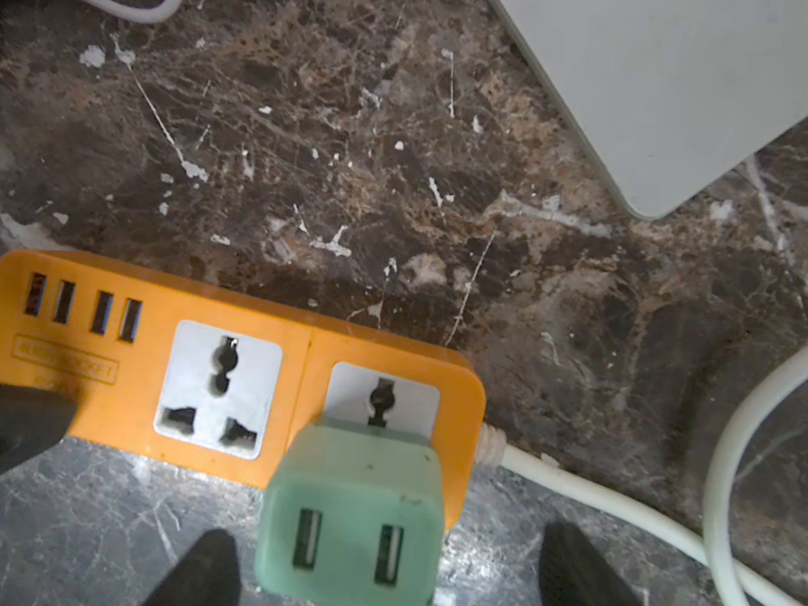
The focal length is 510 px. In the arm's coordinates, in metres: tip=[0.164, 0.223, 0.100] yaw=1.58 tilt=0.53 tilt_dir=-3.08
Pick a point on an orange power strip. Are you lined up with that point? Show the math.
Orange power strip: at (301, 379)
Spot straight below the gripper: (395, 513)
Gap right in the picture ≈ -0.030 m
Gap up in the picture ≈ 0.021 m
Picture right, in the arm's axes = (cos(yaw), sin(yaw)) = (cos(1.58), sin(1.58)) = (-0.009, 1.000)
Picture up, in the arm's axes = (-sin(yaw), cos(yaw)) = (-1.000, -0.009)
Move = gap right · picture right + gap up · picture up = -0.030 · (-0.009, 1.000) + 0.021 · (-1.000, -0.009) = (-0.021, -0.030) m
Goal = tip + move = (0.164, 0.223) + (-0.021, -0.030) = (0.143, 0.193) m
Distance to move = √((-0.021)² + (-0.030)²) = 0.037 m
Lined up (within 0.02 m)? 0.037 ≥ 0.02, so no
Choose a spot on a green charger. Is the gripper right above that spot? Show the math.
Green charger: at (354, 527)
Spot straight below the gripper: (395, 513)
Gap right in the picture ≈ -0.009 m
Gap up in the picture ≈ -0.003 m
Picture right, in the arm's axes = (cos(yaw), sin(yaw)) = (cos(1.58), sin(1.58)) = (-0.009, 1.000)
Picture up, in the arm's axes = (-sin(yaw), cos(yaw)) = (-1.000, -0.009)
Move = gap right · picture right + gap up · picture up = -0.009 · (-0.009, 1.000) + (-0.003) · (-1.000, -0.009) = (0.003, -0.009) m
Goal = tip + move = (0.164, 0.223) + (0.003, -0.009) = (0.167, 0.214) m
Distance to move = √(0.003² + (-0.009)²) = 0.009 m
Lined up (within 0.02 m)? 0.009 < 0.02, so yes
